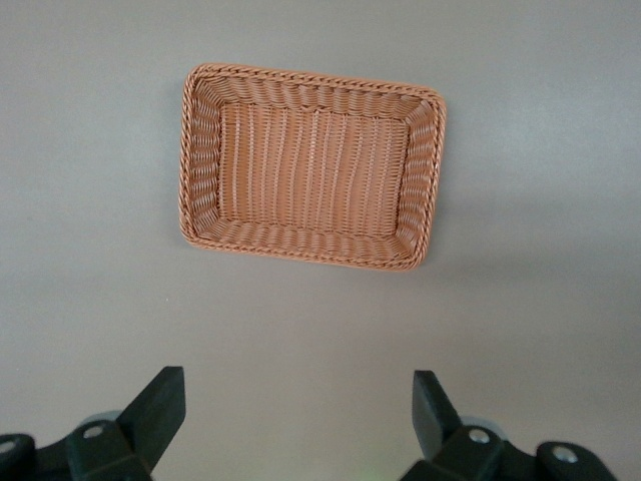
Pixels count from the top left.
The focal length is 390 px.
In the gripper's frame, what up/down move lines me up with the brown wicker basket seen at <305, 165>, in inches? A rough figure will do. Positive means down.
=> -6
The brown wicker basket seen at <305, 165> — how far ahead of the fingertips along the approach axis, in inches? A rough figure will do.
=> 17
